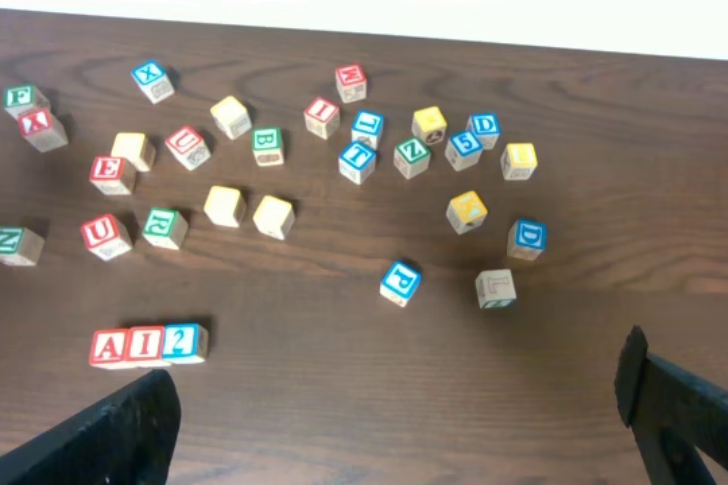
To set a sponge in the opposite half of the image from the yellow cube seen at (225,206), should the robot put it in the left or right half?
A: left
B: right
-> B
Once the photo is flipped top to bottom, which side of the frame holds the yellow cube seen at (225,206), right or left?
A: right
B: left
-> B
